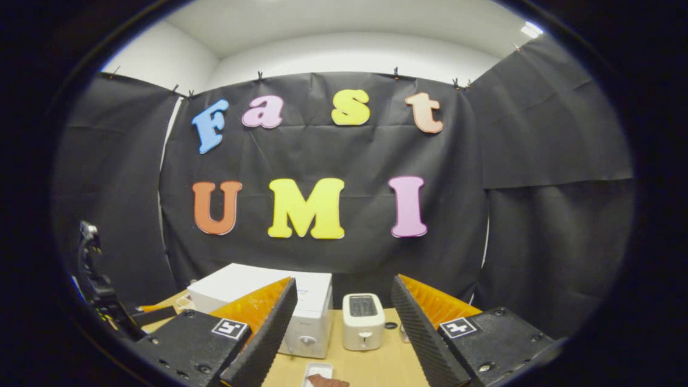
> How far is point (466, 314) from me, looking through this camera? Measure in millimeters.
Roughly 72 millimeters.
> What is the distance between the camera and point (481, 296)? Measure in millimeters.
Roughly 713 millimeters.
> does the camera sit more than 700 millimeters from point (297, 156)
Yes.
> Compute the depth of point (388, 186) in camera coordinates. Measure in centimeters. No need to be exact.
Roughly 88 centimeters.
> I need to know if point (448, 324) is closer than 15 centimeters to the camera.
Yes.
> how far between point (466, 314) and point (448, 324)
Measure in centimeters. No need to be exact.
Roughly 2 centimeters.
